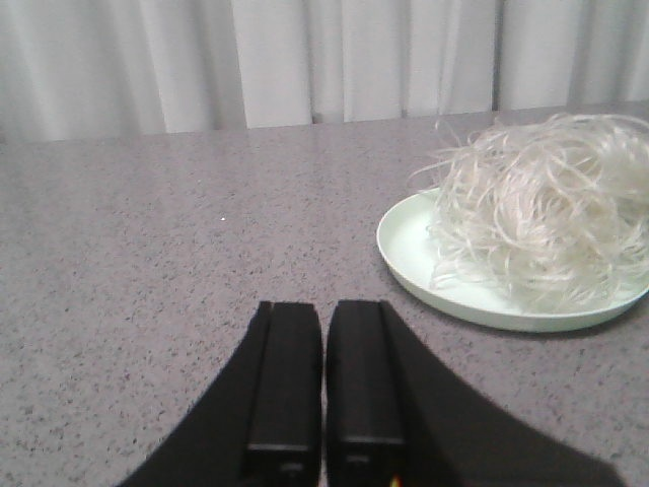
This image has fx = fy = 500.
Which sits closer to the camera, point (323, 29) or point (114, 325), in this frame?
point (114, 325)
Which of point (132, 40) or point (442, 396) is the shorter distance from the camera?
point (442, 396)
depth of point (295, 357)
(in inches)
~3.6 in
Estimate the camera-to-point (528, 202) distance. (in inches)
~12.5 in
